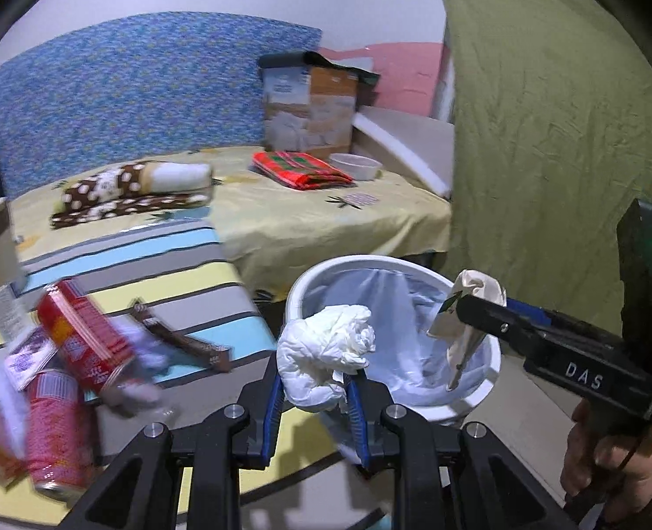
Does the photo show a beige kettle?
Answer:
Nope.
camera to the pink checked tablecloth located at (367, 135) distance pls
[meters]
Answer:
Can't see any pink checked tablecloth.
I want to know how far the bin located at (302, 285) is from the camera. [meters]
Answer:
0.287 m.
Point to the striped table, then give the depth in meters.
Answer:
(215, 281), 0.280 m
